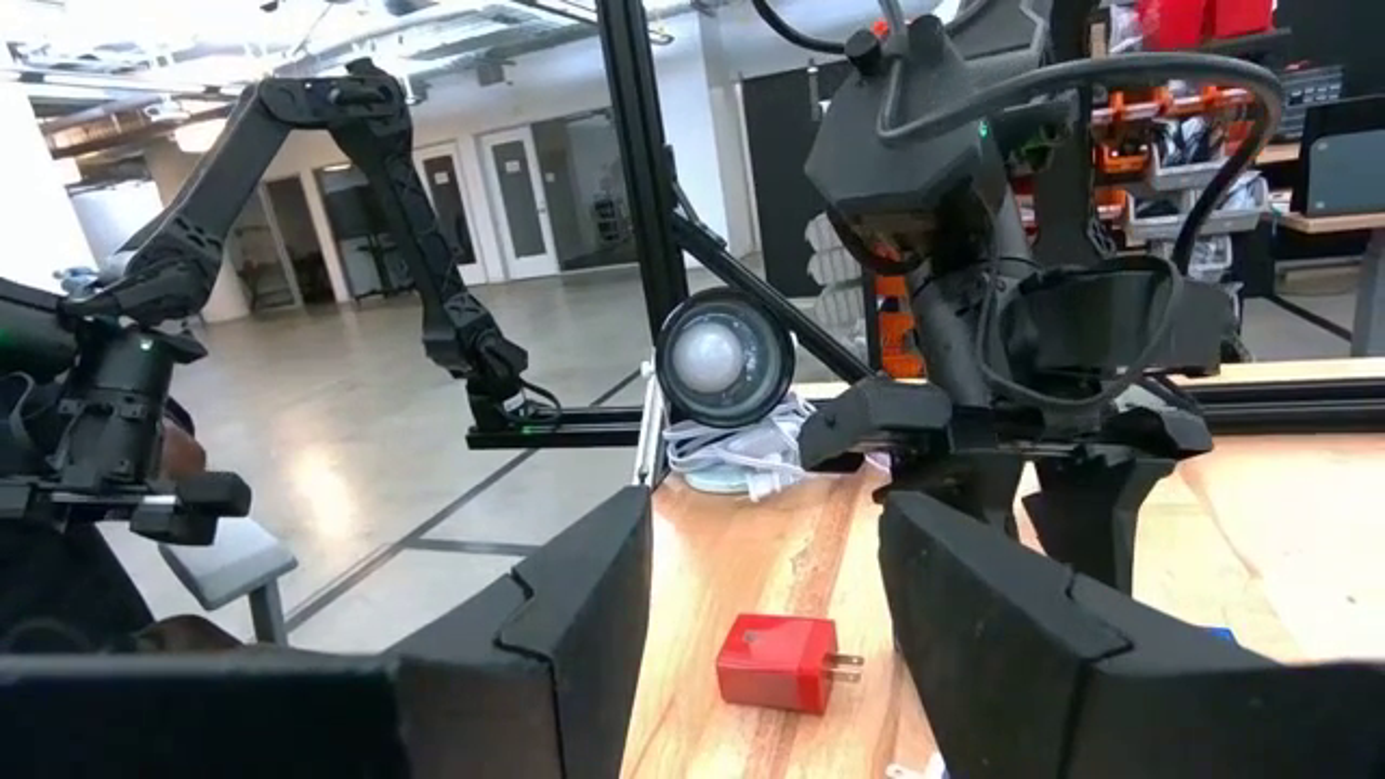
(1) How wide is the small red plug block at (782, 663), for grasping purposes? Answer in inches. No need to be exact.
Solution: 2 inches
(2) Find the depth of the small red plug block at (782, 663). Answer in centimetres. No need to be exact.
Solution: 36 centimetres
